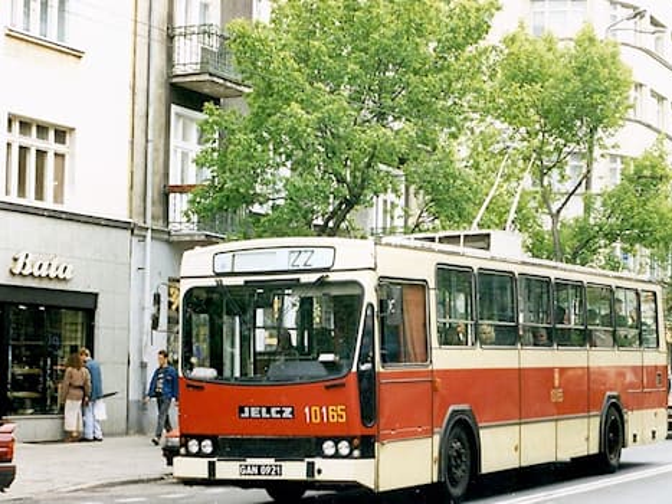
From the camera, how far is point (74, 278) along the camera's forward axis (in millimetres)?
26783

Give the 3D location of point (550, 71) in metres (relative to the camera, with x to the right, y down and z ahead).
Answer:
(5.79, -4.87, 36.16)

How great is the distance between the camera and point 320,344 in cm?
1439

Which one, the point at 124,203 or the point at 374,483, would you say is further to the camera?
the point at 124,203

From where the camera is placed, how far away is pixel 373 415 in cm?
1418

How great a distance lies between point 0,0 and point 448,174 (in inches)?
360

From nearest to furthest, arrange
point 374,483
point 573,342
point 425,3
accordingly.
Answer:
point 374,483, point 573,342, point 425,3

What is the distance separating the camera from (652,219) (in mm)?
36915

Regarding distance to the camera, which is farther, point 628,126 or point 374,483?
point 628,126

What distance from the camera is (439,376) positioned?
51.3 ft

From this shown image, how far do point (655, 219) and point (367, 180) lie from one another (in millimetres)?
14340

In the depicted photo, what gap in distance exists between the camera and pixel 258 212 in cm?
2906

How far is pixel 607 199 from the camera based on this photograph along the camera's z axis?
37.8 m

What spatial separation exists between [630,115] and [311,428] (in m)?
44.6

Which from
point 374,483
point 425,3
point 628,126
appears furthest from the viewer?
point 628,126

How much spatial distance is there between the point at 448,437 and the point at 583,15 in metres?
41.2

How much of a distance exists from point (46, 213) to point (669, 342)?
38483 millimetres

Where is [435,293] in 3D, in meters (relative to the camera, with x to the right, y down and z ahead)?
(1.17, 0.48, 15.71)

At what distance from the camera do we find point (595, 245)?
38419 millimetres

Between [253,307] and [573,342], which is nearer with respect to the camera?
[253,307]

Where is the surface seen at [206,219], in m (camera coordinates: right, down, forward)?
(-2.61, -0.65, 26.89)

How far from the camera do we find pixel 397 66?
2564 cm

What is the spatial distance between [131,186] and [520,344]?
1292 cm
